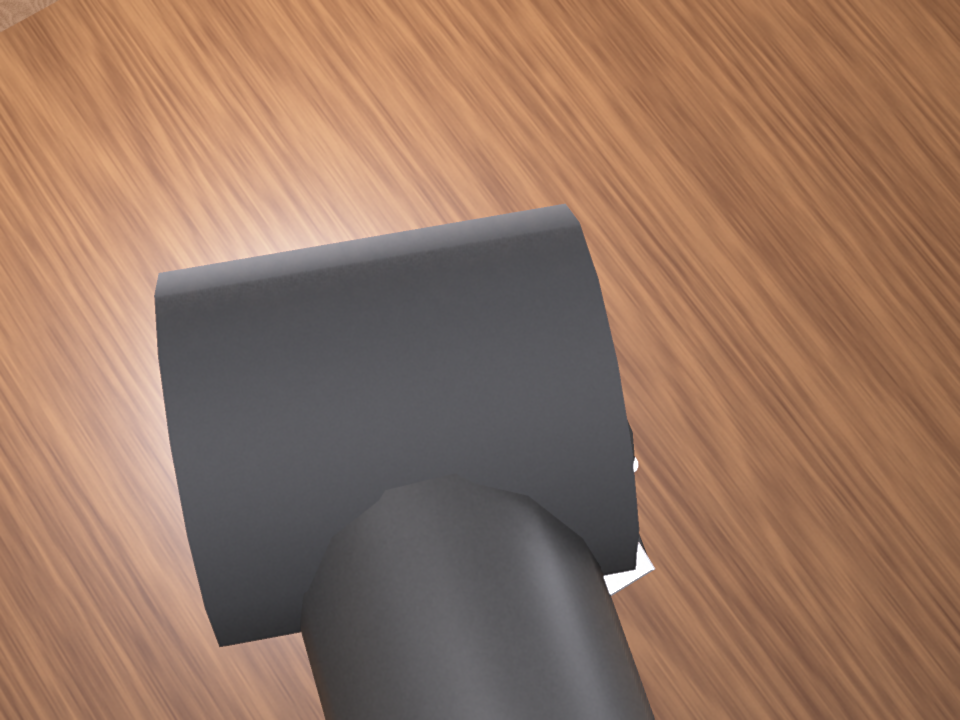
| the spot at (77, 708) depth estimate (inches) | 32.1 |
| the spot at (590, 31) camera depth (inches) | 37.1 |
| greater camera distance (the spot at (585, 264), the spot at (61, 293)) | spot at (61, 293) |
